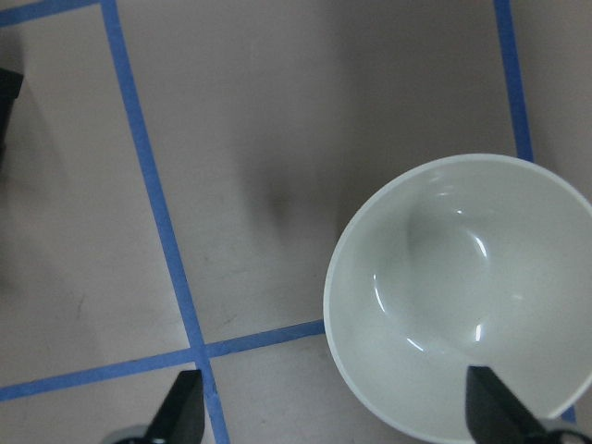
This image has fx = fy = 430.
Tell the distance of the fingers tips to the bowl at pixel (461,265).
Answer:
Approximately 4.9 inches.
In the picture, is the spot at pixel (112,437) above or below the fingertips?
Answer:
Below.
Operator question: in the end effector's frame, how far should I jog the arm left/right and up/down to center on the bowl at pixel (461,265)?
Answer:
Right by 3.2 inches, then up by 0.9 inches.
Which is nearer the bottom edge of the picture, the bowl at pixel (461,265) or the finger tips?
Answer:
The finger tips.
